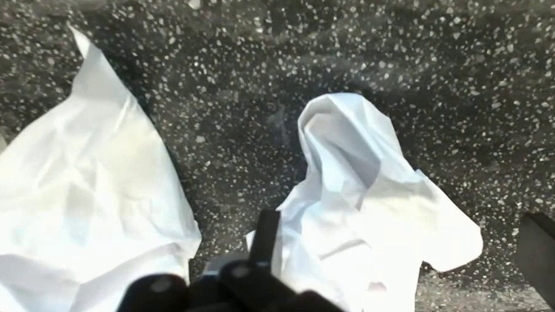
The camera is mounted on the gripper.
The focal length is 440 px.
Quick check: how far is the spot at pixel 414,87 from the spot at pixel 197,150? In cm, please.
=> 12.0 centimeters
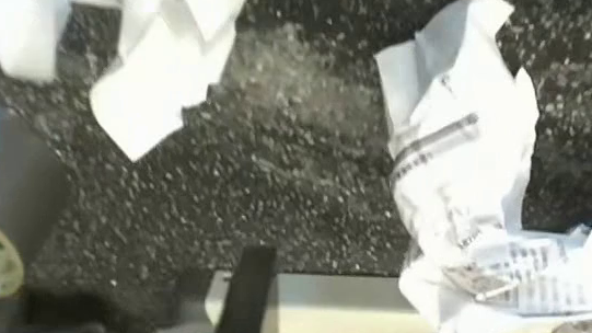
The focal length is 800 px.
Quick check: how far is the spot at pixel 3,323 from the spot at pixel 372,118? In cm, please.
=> 21.6 centimeters
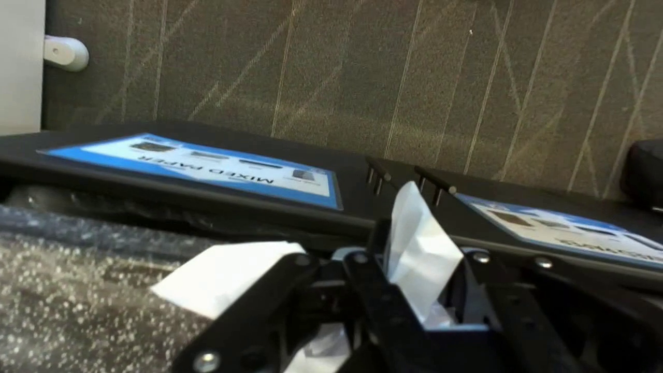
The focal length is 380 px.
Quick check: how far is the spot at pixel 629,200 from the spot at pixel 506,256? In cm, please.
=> 91.9 centimeters
